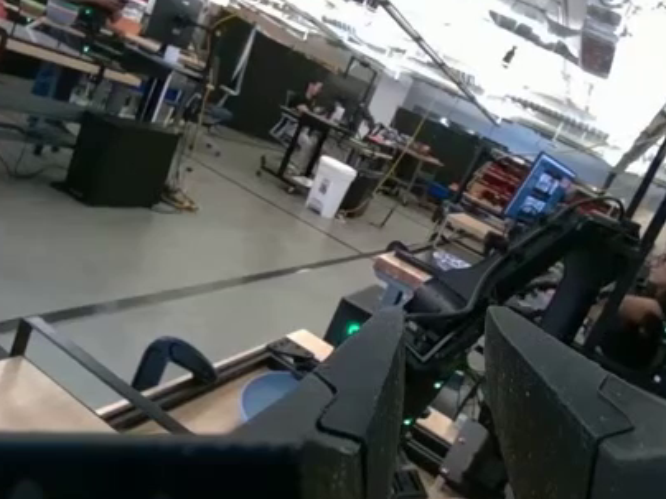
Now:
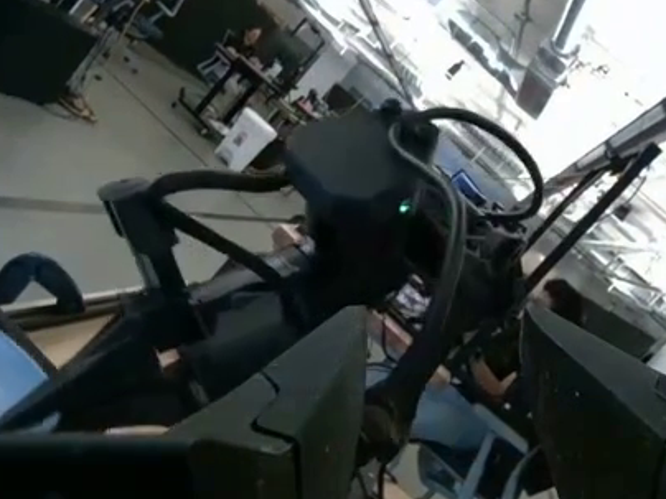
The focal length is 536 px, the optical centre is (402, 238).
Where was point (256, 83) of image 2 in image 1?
[325, 130]
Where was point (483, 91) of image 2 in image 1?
[545, 68]
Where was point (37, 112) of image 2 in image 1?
[148, 215]
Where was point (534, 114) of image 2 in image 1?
[603, 74]
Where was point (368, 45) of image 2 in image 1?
[418, 61]
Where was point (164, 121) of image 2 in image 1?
[253, 190]
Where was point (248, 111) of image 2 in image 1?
[324, 158]
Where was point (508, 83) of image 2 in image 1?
[567, 52]
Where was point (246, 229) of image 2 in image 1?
[353, 268]
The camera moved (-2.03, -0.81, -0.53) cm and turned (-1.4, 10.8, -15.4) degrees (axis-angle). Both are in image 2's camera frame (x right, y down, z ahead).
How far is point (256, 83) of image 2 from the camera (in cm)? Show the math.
Same point in image 1: (325, 130)
Lens distortion: small
With the camera's turn undone = (325, 130) rotated by (1.4, -10.8, 15.4) degrees = (254, 80)
Parallax in y = 80 - 83 = -3 px, too small to triangulate
Depth ≈ 538.4 cm
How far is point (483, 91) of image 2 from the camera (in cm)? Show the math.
Same point in image 1: (545, 68)
Lens distortion: small
With the camera's turn undone = (545, 68) rotated by (1.4, -10.8, 15.4) degrees = (483, 90)
Parallax in y = 90 - 91 = -1 px, too small to triangulate
Depth ≈ 538.4 cm
